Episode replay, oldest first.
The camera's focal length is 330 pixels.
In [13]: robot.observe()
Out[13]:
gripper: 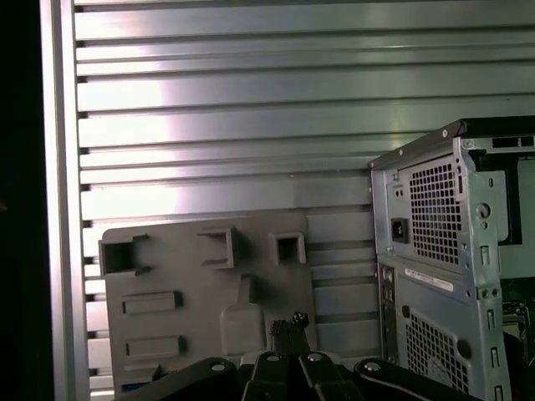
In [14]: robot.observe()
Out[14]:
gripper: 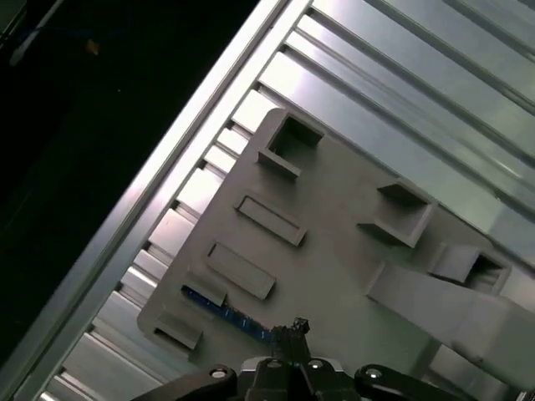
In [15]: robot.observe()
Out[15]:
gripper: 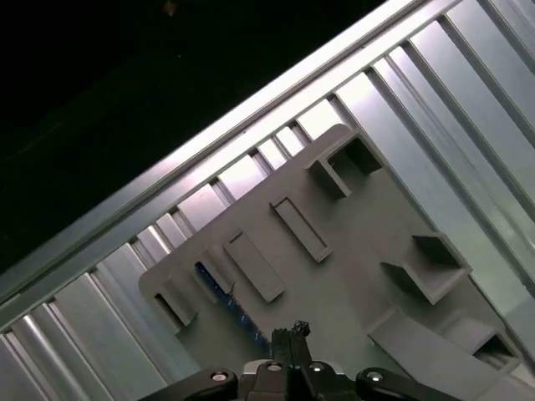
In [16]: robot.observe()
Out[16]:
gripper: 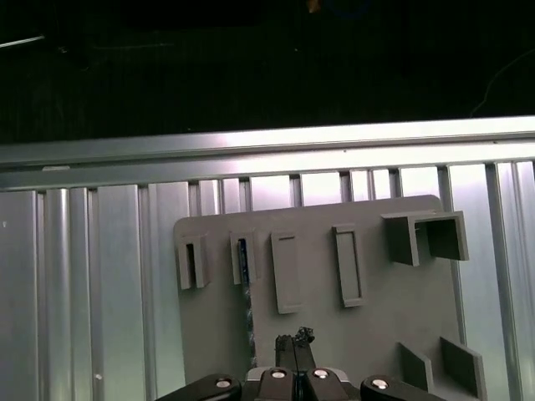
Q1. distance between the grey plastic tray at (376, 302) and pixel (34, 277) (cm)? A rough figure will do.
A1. about 26 cm

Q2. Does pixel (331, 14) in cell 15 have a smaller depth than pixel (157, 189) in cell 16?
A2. no

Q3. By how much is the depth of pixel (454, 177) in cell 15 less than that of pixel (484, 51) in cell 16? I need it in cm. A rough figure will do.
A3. 80 cm

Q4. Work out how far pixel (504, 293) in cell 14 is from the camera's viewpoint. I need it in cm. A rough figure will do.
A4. about 27 cm

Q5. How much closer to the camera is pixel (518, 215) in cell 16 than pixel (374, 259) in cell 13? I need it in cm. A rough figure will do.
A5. 10 cm

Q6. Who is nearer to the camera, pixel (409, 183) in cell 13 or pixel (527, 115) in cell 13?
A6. pixel (409, 183) in cell 13

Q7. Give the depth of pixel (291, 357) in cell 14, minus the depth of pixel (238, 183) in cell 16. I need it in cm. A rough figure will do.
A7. -13 cm

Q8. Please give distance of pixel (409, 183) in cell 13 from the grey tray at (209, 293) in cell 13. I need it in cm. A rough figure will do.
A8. about 23 cm

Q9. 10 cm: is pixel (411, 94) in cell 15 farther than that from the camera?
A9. yes

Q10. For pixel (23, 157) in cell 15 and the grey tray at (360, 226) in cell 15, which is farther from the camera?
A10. pixel (23, 157) in cell 15

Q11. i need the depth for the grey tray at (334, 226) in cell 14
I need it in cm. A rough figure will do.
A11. about 26 cm

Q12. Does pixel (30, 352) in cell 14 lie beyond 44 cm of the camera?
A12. no

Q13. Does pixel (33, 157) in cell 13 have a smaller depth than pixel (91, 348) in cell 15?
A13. no

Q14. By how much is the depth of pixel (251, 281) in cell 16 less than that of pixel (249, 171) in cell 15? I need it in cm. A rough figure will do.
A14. 4 cm

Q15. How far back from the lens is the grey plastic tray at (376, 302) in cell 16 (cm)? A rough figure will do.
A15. about 25 cm

